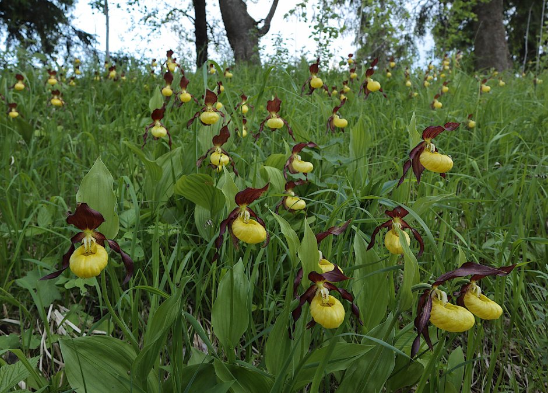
**Question:** Depth to the yellow slipper-shaped pouch seen at <450, 315>, please. In mm, please.
**Answer:** 379 millimeters

**Question:** I'm curious how wide the orchid flower stem seen at <114, 315> is. In mm, please.
**Answer:** 4 millimeters

**Question:** Not the length, the width: how wide is the yellow slipper-shaped pouch seen at <450, 315> (mm)?
**Answer:** 20 millimeters

